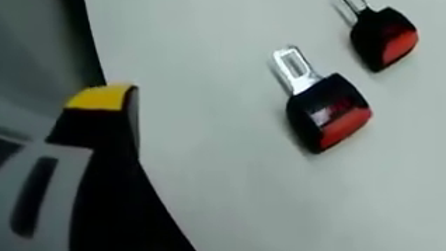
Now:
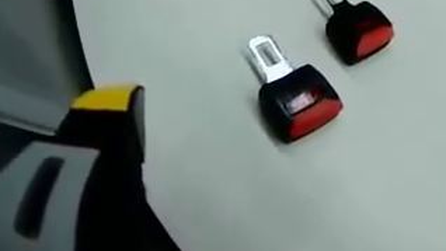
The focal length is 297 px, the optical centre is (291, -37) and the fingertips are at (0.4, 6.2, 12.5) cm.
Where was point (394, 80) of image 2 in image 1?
[420, 85]
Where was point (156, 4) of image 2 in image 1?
[175, 17]
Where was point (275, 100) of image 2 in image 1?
[304, 111]
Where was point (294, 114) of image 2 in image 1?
[324, 124]
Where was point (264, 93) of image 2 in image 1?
[292, 105]
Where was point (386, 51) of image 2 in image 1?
[411, 56]
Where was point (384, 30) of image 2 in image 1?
[409, 35]
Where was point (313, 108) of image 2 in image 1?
[343, 118]
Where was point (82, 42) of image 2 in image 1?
[98, 57]
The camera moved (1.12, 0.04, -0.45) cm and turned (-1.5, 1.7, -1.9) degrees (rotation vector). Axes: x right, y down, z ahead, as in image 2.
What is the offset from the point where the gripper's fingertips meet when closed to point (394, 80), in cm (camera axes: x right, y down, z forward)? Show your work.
In image 1: (420, 85)
Lens distortion: too large to triangulate
Depth ≈ 23.7 cm
Right of the camera ≈ 9.1 cm
Down from the camera ≈ 10.4 cm
From the fingertips = (right, down, depth) - fingertips = (9.1, 10.4, 23.7) - (0.4, 6.2, 12.5) = (8.7, 4.2, 11.2) cm
Between the fingers? no
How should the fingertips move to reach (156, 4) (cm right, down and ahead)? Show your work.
In image 1: (175, 17)
Lens distortion: too large to triangulate
Depth ≈ 25.7 cm
Right of the camera ≈ -12.7 cm
Down from the camera ≈ 3.9 cm
From the fingertips = (right, down, depth) - fingertips = (-12.7, 3.9, 25.7) - (0.4, 6.2, 12.5) = (-13.1, -2.3, 13.2) cm
Between the fingers? no
